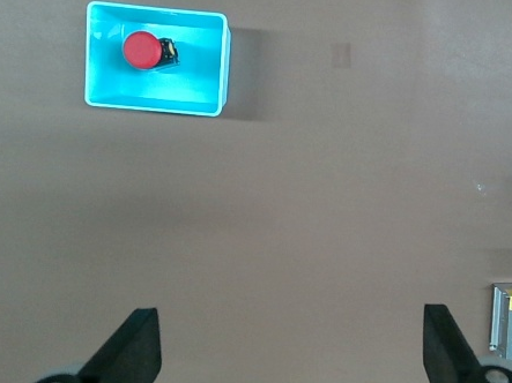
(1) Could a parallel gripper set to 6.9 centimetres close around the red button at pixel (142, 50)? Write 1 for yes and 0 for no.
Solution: 1
